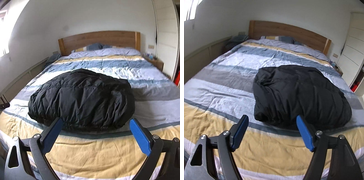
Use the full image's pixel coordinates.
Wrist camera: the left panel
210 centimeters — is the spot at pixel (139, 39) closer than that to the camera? yes
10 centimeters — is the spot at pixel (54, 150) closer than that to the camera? no
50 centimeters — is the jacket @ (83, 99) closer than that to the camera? yes
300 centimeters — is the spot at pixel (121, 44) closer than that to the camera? yes
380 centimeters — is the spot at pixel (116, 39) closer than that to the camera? yes
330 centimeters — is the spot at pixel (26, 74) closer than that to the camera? yes
